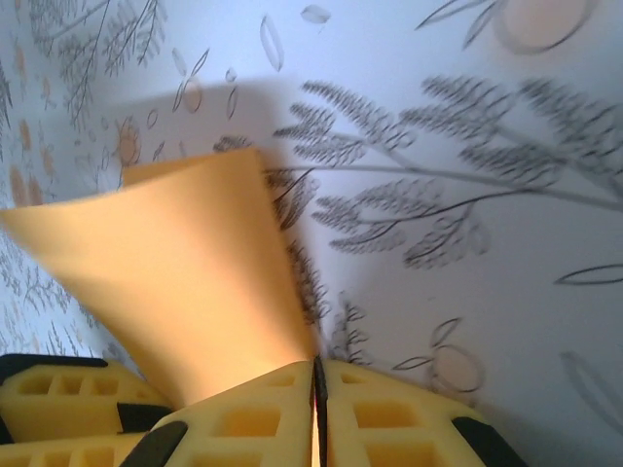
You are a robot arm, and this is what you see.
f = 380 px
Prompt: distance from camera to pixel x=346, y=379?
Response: 3.2 in.

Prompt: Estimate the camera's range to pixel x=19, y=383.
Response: About 5.5 in.

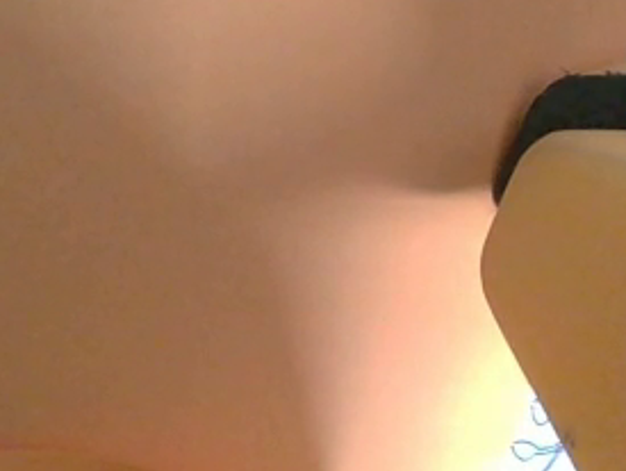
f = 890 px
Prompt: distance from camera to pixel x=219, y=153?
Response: 2.6 in.

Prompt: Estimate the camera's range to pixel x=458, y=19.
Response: About 3.1 in.

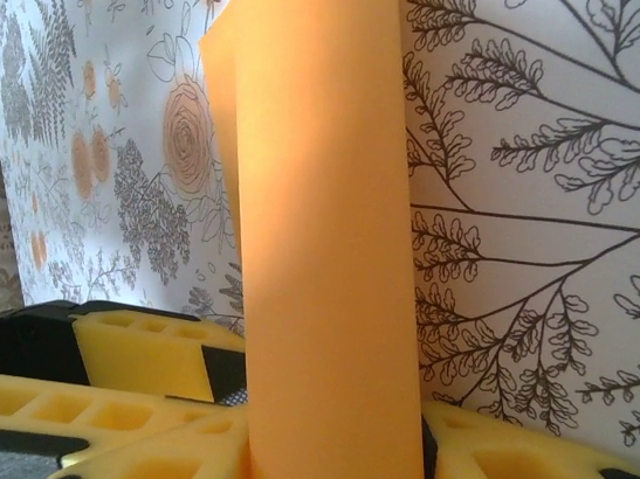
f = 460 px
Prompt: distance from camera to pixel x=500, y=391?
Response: 3.2 in.

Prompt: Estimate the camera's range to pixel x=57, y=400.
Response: About 3.7 in.

